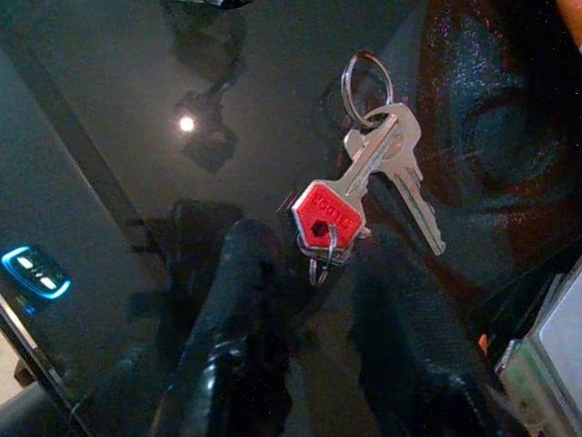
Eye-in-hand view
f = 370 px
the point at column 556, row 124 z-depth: 0.14 m
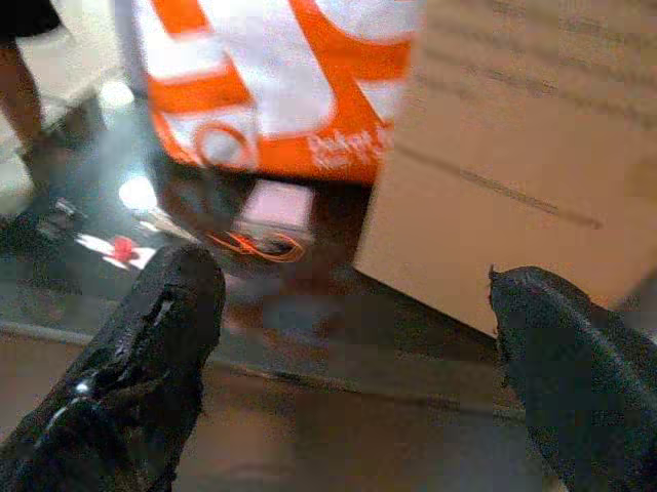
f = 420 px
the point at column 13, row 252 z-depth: 0.37 m
